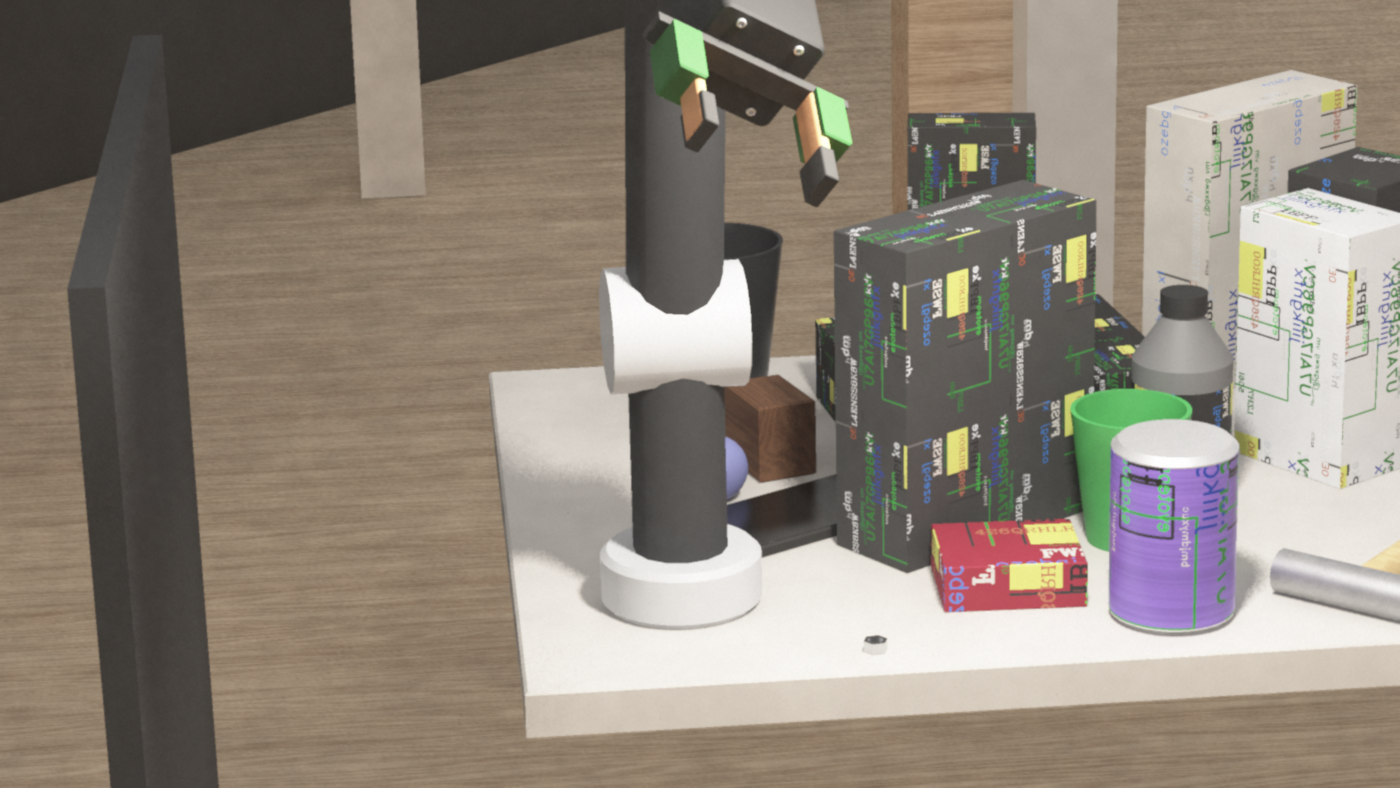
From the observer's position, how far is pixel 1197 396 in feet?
7.163

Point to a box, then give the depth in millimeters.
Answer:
(1319, 337), 2241 millimeters

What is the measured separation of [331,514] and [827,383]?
1.888 meters

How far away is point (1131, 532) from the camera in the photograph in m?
2.027

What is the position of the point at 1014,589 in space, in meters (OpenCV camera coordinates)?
(0.186, 0.116, 2.077)

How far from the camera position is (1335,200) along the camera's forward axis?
7.474ft

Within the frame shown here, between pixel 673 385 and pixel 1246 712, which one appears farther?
pixel 1246 712

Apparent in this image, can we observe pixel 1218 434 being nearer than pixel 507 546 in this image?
Yes

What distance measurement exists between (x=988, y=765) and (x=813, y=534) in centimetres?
137.2

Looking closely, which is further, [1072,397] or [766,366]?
[766,366]

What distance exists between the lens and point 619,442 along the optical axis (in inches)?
93.44

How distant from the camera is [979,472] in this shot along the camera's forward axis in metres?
2.158

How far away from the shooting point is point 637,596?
6.769ft

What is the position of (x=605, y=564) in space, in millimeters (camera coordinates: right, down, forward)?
(-56, 101, 2082)

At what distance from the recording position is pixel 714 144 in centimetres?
197.1

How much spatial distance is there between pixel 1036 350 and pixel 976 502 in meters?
0.101

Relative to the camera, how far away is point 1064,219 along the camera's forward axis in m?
2.153

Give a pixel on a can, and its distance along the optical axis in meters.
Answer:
[1173,526], 2.014 meters

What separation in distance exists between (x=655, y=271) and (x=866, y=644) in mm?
248
